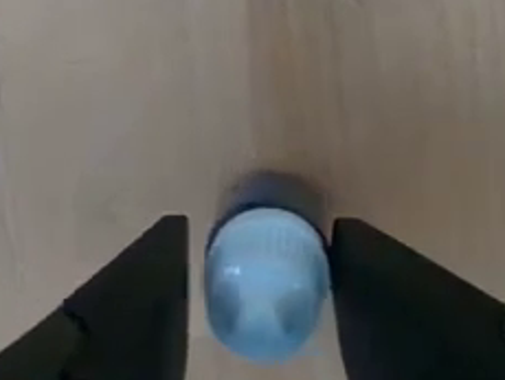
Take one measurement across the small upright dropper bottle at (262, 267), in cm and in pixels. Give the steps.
Physical size: about 1.6 cm
Endpoints: (205, 267), (328, 267)
Size in the image = 328 - 205 = 123 px
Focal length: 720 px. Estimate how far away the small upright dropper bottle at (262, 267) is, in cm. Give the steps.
Distance from the camera = focal length * physical size / size in the image = 720 * 1.6 / 123 = 9.4 cm
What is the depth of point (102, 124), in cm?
13.0
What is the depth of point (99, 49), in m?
0.13
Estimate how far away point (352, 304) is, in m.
0.09
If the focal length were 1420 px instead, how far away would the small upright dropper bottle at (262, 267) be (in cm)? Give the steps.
Distance from the camera = focal length * physical size / size in the image = 1420 * 1.6 / 123 = 18.5 cm
